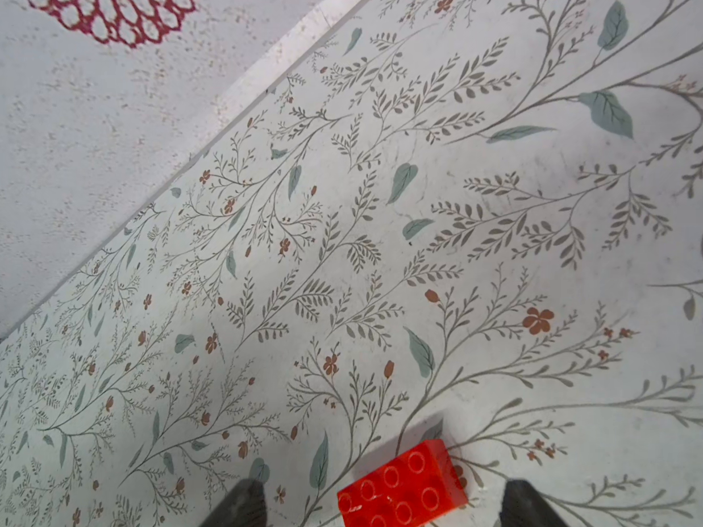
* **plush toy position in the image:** not found
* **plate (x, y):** plate not found
